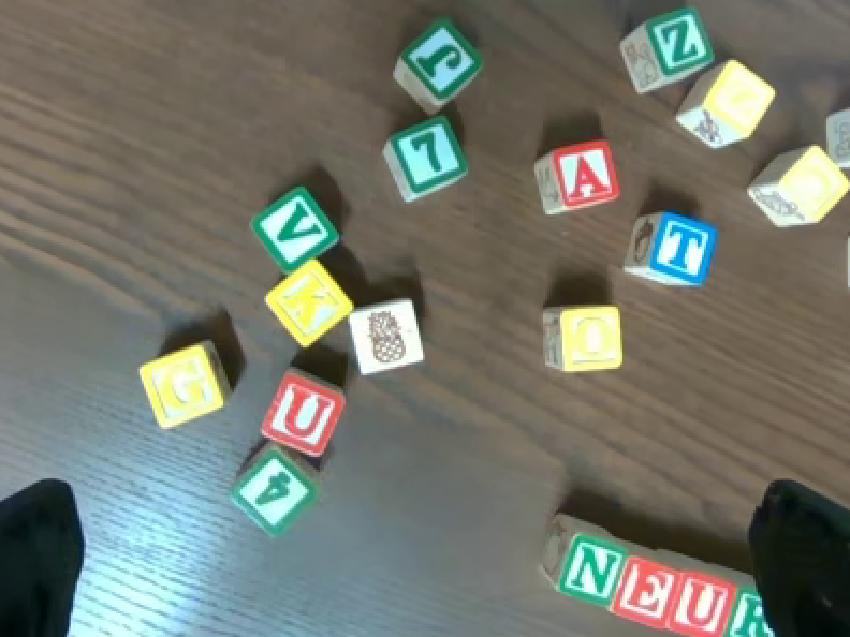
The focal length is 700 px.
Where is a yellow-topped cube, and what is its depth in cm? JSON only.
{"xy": [733, 95], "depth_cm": 35.0}
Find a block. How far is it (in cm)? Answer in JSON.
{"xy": [799, 187], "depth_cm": 35.3}
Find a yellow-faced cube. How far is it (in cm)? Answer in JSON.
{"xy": [580, 327], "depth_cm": 33.7}
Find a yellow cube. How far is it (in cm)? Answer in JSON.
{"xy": [308, 303], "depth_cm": 32.0}
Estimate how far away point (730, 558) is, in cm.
37.7
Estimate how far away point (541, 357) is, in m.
0.365
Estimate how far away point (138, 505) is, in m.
0.338
